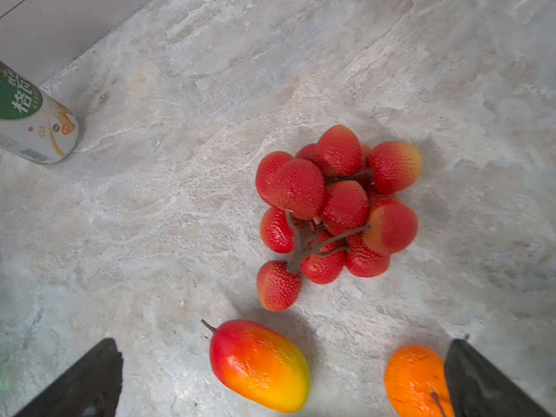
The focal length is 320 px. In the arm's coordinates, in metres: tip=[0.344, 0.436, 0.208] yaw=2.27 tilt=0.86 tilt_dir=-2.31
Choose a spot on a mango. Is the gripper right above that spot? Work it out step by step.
Mango: at (259, 364)
Where the gripper would land: (314, 329)
Offset right in the image ≈ -0.037 m
Offset up in the image ≈ -0.020 m
Image right, in the arm's axes = (cos(yaw), sin(yaw)) = (cos(2.27), sin(2.27)) = (-0.644, 0.765)
Image up, in the arm's axes = (-sin(yaw), cos(yaw)) = (-0.765, -0.644)
Move = offset right × image right + offset up × image up = -0.037 × (-0.644, 0.765) + (-0.020) × (-0.765, -0.644) = (0.039, -0.015) m
New position = tip + move = (0.344, 0.436) + (0.039, -0.015) = (0.383, 0.421) m
Distance to move = √(0.039² + (-0.015)²) = 0.042 m
Lined up (within 0.02 m)? 0.042 ≥ 0.02, so no
